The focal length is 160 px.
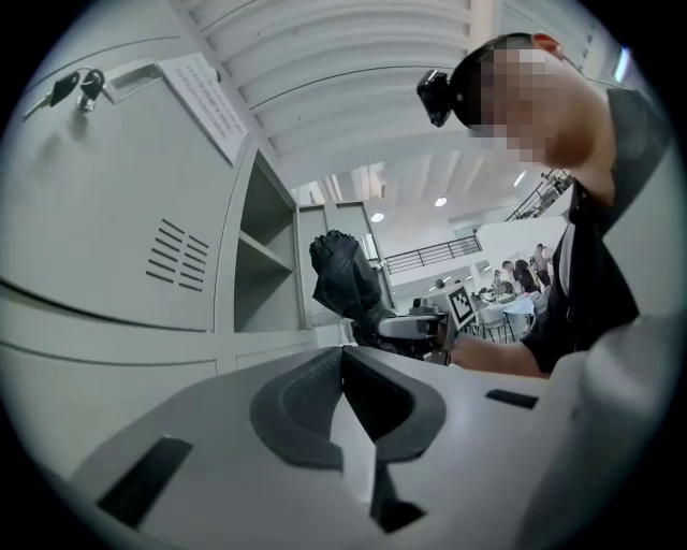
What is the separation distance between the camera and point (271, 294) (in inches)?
20.09

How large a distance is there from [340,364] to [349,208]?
560mm

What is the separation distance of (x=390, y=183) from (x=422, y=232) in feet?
9.271

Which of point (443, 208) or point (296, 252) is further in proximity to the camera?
point (443, 208)

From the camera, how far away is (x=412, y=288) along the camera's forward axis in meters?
6.461

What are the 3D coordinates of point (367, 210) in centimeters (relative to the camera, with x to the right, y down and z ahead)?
(9.2, -23.4, 58.1)

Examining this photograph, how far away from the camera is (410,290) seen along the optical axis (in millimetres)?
6472

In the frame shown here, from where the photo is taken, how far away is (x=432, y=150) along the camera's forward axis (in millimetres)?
1163

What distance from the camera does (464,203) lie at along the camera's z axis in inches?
209.88

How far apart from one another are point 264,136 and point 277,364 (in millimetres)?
1636

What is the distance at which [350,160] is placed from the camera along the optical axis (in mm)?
1211

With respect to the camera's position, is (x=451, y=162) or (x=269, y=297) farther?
(x=451, y=162)

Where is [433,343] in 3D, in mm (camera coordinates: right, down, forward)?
(143, 113, 226)

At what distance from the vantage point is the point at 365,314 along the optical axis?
0.236 metres

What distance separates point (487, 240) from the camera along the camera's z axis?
5.448 metres

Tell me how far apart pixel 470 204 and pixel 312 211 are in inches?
299.15

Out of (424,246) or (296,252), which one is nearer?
(296,252)

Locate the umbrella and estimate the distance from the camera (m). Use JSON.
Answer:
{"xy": [344, 274], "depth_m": 0.228}
